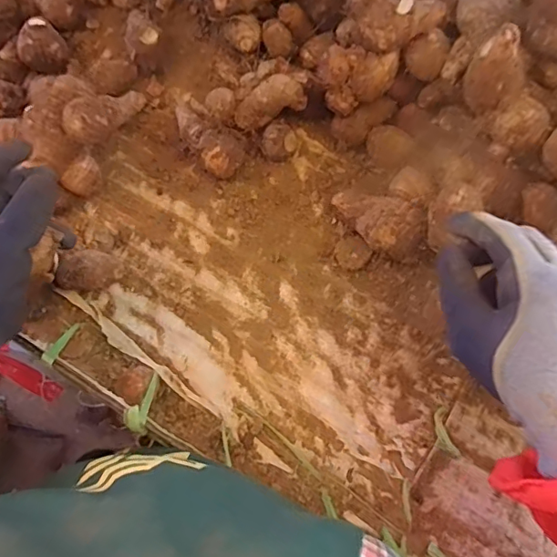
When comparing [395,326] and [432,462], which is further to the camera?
[395,326]

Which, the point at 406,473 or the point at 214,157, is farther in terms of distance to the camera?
the point at 214,157

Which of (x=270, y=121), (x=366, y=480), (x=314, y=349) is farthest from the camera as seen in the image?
(x=270, y=121)

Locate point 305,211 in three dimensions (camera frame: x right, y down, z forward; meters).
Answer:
(0.027, -0.066, 0.512)

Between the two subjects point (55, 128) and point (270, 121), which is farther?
point (270, 121)

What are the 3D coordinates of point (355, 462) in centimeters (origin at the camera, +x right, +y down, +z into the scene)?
(6.2, 15.2, 41.9)

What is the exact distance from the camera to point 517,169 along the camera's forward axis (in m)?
0.449

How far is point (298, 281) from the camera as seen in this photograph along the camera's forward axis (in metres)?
0.483

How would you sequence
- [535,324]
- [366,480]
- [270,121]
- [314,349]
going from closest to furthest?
[535,324]
[366,480]
[314,349]
[270,121]

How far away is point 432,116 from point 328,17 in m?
0.152

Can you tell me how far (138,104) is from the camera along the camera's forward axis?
21.21 inches

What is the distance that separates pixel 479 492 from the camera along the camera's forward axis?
1.354 ft

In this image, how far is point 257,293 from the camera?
1.567ft

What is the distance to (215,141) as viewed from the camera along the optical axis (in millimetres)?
497

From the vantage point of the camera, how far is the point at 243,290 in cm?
47.9

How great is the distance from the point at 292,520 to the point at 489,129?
14.16 inches

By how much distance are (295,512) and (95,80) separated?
1.533ft

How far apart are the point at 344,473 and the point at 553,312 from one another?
218mm

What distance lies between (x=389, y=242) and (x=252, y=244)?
0.130m

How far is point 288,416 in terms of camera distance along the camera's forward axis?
0.436m

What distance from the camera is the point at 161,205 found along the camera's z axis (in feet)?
1.678

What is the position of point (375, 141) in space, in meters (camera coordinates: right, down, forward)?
(0.094, -0.133, 0.504)

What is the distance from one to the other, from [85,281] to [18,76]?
9.93 inches
